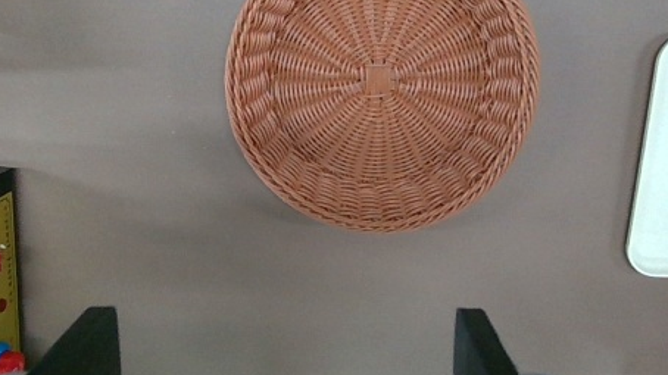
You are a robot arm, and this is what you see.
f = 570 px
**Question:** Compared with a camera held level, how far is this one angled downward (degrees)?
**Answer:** 73

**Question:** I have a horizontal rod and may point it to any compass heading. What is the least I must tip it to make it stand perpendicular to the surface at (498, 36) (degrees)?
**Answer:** 30

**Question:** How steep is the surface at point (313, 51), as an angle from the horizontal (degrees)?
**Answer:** 2

